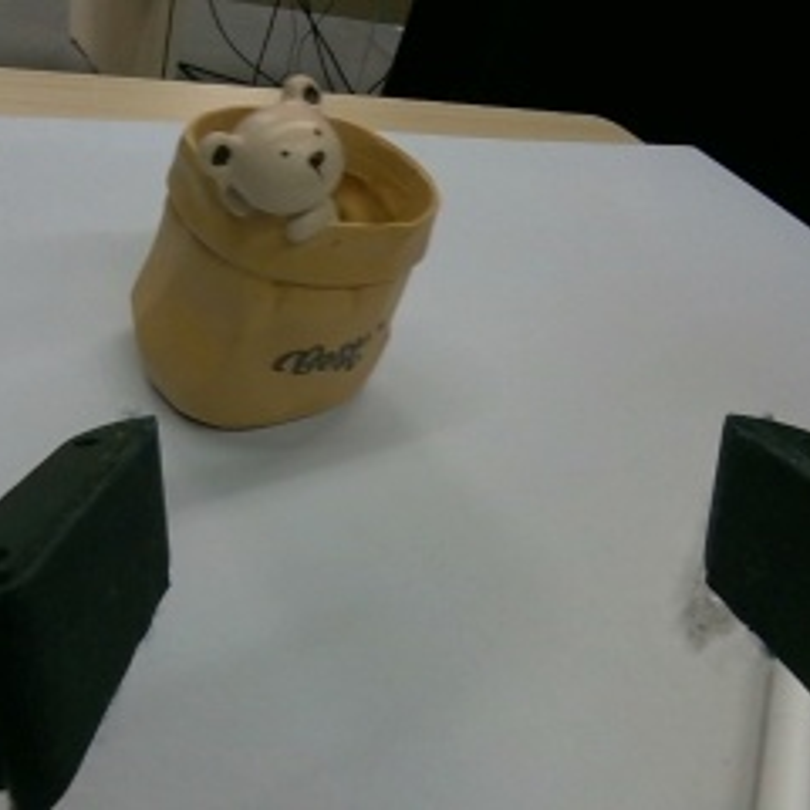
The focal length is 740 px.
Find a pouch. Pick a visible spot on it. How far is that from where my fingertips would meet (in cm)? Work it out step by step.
Where the fingertips would meet: pixel (443, 454), depth ≈ 11.4 cm
Pouch: pixel (281, 275), depth ≈ 19.4 cm
Ahead = object depth - fingertip depth = 19.4 - 11.4 = 8.0 cm
Right of the fingertips ≈ -3.6 cm
Down from the fingertips ≈ -4.2 cm
Straight-line distance = √(ahead² + right² + down²) = √(8.0² + (-3.6)² + (-4.2)²) = 9.7 cm
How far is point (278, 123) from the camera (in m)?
0.168
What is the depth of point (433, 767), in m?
0.175
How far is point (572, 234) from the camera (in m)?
0.432
